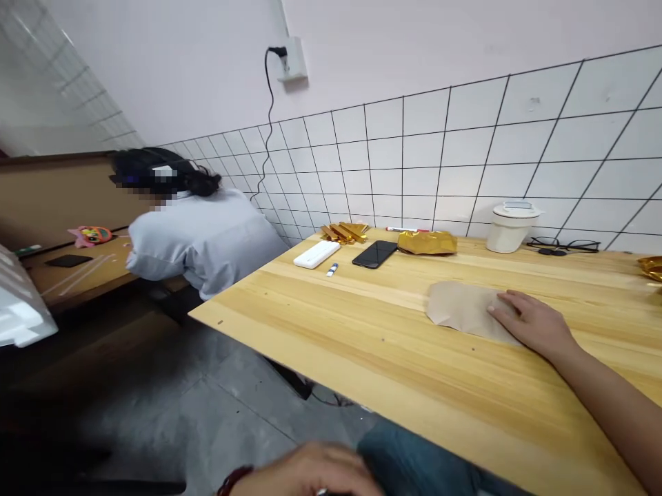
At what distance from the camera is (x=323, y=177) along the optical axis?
2.520 feet

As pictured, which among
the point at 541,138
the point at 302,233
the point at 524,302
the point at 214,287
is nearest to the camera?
the point at 524,302

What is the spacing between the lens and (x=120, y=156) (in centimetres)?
61.3

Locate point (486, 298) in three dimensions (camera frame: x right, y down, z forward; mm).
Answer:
(309, 134, 409)

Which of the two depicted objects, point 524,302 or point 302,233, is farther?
point 302,233

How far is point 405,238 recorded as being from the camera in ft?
2.132

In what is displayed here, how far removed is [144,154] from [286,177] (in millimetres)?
401

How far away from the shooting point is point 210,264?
69.9 centimetres

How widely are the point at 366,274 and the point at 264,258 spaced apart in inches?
16.88

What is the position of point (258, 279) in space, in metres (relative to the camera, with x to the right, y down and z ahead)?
(-0.191, 0.114, 0.598)

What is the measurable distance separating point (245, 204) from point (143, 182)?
25.8 centimetres

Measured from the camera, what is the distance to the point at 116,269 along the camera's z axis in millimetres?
935

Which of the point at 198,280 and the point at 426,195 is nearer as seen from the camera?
the point at 426,195

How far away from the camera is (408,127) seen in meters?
0.527

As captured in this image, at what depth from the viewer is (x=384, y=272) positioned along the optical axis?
0.537 metres

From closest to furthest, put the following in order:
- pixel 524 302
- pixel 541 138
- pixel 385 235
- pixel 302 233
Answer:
pixel 524 302 < pixel 541 138 < pixel 385 235 < pixel 302 233

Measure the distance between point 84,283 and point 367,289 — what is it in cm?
103.5

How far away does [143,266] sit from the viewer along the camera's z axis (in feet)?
2.445

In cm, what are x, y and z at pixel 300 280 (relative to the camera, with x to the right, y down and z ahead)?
(-7.5, 11.0, 56.4)

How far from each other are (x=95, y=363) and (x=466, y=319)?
1832 mm

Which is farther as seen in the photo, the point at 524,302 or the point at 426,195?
the point at 426,195

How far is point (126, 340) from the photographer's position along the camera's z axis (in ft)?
4.242

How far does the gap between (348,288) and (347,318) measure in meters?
0.109
